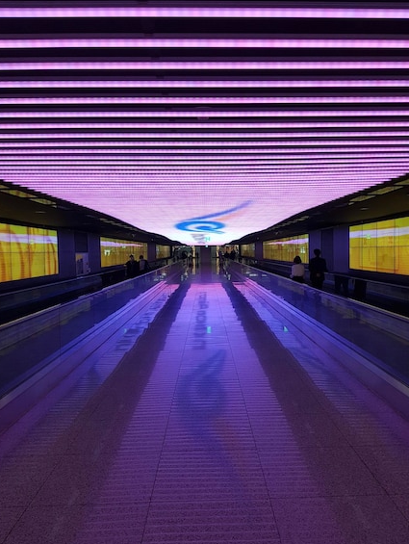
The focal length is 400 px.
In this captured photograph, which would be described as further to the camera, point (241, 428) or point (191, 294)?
point (191, 294)

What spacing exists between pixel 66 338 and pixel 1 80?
12.7ft

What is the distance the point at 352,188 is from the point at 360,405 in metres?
7.12

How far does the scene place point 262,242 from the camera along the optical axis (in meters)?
53.5

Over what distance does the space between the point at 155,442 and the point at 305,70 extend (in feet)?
12.7

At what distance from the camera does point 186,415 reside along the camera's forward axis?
14.2 ft

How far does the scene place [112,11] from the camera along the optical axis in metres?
2.90

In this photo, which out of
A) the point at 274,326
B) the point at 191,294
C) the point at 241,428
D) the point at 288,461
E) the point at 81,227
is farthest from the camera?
the point at 81,227

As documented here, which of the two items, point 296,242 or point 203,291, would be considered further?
point 296,242

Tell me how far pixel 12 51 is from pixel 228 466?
3.98m

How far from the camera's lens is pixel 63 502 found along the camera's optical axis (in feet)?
9.23

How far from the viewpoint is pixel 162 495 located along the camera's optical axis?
292 cm

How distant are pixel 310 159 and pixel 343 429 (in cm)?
469

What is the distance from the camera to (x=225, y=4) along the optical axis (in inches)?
113

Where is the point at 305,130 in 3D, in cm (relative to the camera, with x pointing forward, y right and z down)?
(551, 139, -195)

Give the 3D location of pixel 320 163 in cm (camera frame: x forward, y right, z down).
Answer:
(733, 213, -199)

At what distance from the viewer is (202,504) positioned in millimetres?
2793

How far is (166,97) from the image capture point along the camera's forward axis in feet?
14.6

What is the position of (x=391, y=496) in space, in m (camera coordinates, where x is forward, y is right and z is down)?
(2.79, 1.31, 1.57)

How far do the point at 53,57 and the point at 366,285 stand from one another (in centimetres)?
1385

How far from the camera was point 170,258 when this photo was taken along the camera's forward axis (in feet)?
165

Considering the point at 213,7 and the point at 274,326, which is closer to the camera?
the point at 213,7

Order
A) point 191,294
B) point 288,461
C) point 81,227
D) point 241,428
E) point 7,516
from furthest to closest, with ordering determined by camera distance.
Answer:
point 81,227 > point 191,294 > point 241,428 > point 288,461 > point 7,516
